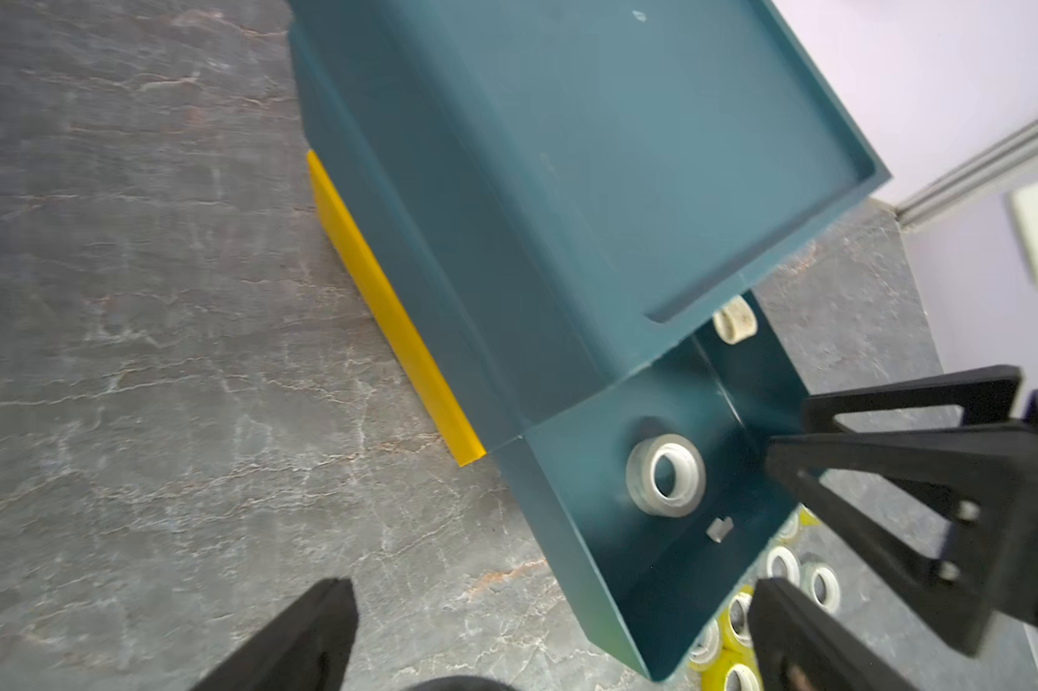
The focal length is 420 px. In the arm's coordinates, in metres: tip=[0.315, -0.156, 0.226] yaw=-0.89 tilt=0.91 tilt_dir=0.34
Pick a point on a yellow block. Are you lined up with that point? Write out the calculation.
Yellow block: pixel (366, 272)
Going straight down, the gripper lands at: (418, 559)
Error right in the image: about -0.056 m
Error up in the image: about 0.157 m
Image right, in the arm's axes = (cos(yaw), sin(yaw)) = (cos(-0.89), sin(-0.89)) = (0.629, -0.777)
Image up, in the arm's axes = (-sin(yaw), cos(yaw)) = (0.777, 0.629)
Move = error right * image right + error up * image up = -0.056 * (0.629, -0.777) + 0.157 * (0.777, 0.629) = (0.087, 0.142) m
Goal = tip + move = (0.315, -0.156) + (0.087, 0.142) = (0.402, -0.014) m
Distance to move = sqrt(0.087^2 + 0.142^2) = 0.167 m
Lined up (within 0.02 m)? 0.167 >= 0.02, so no
